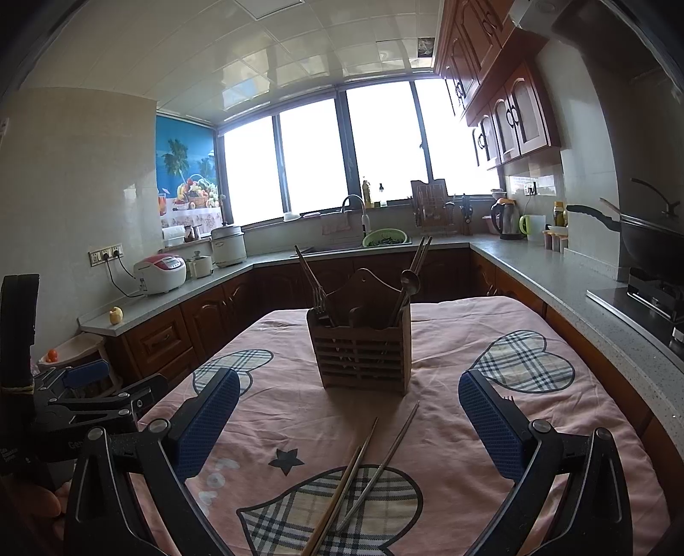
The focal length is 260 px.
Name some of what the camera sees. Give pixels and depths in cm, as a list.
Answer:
- thin metal chopstick [384, 458]: 25.8 cm
- round-bowled spoon [411, 279]: 35.5 cm

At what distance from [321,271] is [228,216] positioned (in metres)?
1.34

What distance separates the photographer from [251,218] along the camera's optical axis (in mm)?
2316

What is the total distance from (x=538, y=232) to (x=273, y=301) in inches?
66.81

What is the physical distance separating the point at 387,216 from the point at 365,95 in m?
1.13

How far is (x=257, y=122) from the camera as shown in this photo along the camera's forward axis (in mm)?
2038

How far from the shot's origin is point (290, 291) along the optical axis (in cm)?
172.9

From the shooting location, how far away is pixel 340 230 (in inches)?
81.14

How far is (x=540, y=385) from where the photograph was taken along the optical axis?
299mm

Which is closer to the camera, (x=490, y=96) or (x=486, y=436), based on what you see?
(x=486, y=436)

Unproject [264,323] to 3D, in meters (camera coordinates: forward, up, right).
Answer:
(0.735, -0.089, -0.239)

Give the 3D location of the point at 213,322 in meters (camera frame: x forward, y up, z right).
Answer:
(1.262, -0.155, -0.711)

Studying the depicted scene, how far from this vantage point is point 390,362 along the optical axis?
36.2 centimetres

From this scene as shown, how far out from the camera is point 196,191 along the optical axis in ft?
6.30

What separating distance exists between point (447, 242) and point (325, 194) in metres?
1.16

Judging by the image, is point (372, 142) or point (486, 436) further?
point (372, 142)

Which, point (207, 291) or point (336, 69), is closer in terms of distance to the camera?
point (207, 291)

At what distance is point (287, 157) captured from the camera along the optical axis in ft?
6.83
